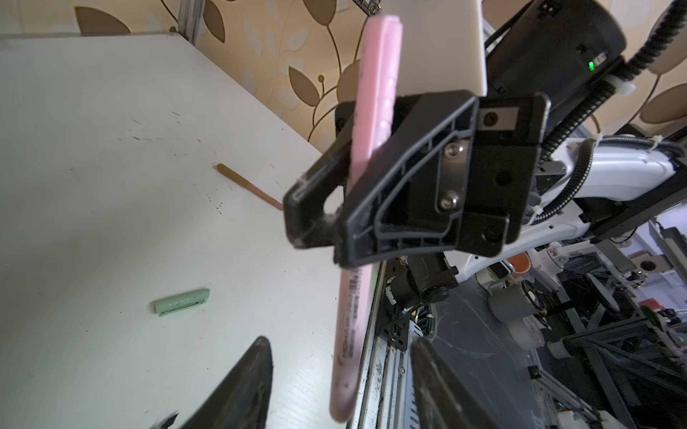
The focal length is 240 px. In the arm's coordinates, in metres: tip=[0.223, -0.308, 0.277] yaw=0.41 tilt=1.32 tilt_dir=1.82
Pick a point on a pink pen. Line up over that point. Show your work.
Pink pen: at (380, 48)
Where the gripper would land: (341, 351)
Offset right in the picture ≈ -0.035 m (measured parallel to the ground, though from here the point appears right of the landing spot)
Offset up in the picture ≈ 0.053 m
Picture right, in the arm's axes = (cos(yaw), sin(yaw)) = (cos(0.41), sin(0.41)) = (0.917, 0.399)
Picture up, in the arm's axes = (-sin(yaw), cos(yaw)) = (-0.399, 0.917)
Move = offset right * picture right + offset up * picture up = -0.035 * (0.917, 0.399) + 0.053 * (-0.399, 0.917) = (-0.053, 0.035) m
Goal = tip + move = (0.223, -0.308) + (-0.053, 0.035) = (0.170, -0.273) m
Distance to move = sqrt((-0.053)^2 + 0.035^2) = 0.064 m
Lined up before moving (within 0.02 m)? 0.064 >= 0.02, so no
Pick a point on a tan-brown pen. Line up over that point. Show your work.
Tan-brown pen: at (223, 168)
Where the gripper would land: (341, 351)
Offset right in the picture ≈ -0.106 m
Offset up in the picture ≈ 0.336 m
Picture right, in the arm's axes = (cos(yaw), sin(yaw)) = (cos(0.41), sin(0.41)) = (0.917, 0.399)
Picture up, in the arm's axes = (-sin(yaw), cos(yaw)) = (-0.399, 0.917)
Move = offset right * picture right + offset up * picture up = -0.106 * (0.917, 0.399) + 0.336 * (-0.399, 0.917) = (-0.231, 0.266) m
Goal = tip + move = (0.223, -0.308) + (-0.231, 0.266) = (-0.008, -0.042) m
Distance to move = sqrt((-0.231)^2 + 0.266^2) = 0.352 m
Lined up before moving (within 0.02 m)? 0.352 >= 0.02, so no
